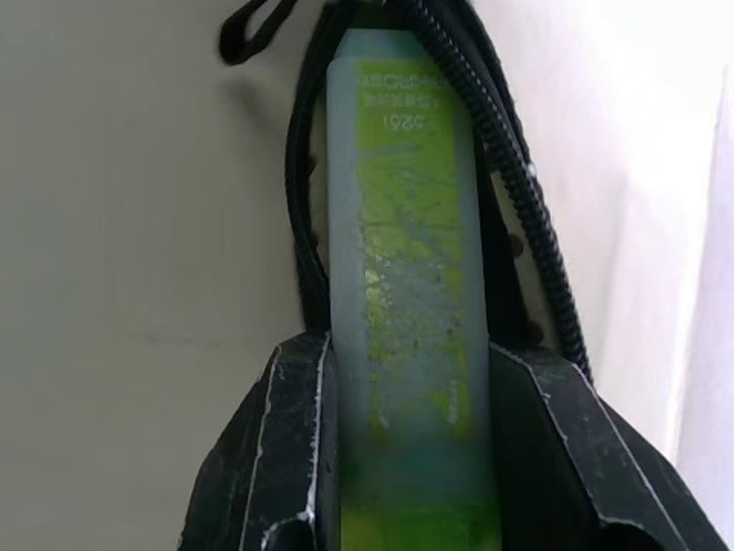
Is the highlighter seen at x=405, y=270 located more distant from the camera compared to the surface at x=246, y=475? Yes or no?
yes
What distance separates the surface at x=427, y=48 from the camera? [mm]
96 mm
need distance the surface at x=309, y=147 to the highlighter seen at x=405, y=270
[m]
0.030 m
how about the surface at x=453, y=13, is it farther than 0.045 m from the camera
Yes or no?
yes
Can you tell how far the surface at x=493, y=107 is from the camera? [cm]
9.5 cm
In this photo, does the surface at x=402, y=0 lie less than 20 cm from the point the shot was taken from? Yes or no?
yes
